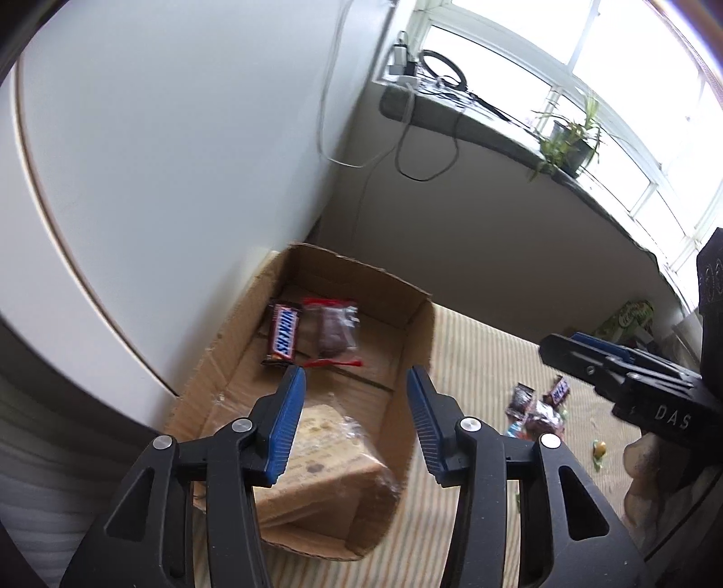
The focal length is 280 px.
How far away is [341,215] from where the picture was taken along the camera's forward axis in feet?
2.366

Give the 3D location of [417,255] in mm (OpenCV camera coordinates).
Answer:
(169, -124, 755)

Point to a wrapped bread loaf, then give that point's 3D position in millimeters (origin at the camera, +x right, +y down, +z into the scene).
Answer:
(326, 457), at (-21, 104, 161)

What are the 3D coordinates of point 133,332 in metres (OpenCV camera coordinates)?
(-0.136, 0.020, 0.127)

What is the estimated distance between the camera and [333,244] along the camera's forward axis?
0.799 metres

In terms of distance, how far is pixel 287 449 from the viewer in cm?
7.9

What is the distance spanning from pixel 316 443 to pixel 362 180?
1.984 feet

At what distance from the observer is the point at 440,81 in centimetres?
81.1

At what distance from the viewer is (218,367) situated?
0.203 meters

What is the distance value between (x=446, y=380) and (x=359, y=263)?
0.163m

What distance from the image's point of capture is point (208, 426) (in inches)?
7.81

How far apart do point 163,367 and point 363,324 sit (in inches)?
8.25

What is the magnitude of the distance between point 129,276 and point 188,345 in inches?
4.36

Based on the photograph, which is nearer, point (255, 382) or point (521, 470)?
point (521, 470)

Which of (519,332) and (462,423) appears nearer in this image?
(462,423)

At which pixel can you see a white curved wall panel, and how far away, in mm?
(158, 158), 102 mm

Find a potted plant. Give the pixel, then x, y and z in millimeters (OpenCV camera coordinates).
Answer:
(564,140), at (471, -362, 416)

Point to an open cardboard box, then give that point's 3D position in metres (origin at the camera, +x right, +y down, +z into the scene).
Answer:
[420, 357], at (0.060, 0.054, 0.255)

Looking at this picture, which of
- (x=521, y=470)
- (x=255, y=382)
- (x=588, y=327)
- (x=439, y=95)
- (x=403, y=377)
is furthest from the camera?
(x=588, y=327)

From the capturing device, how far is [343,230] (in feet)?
2.481

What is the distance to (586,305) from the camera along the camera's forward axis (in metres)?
0.716
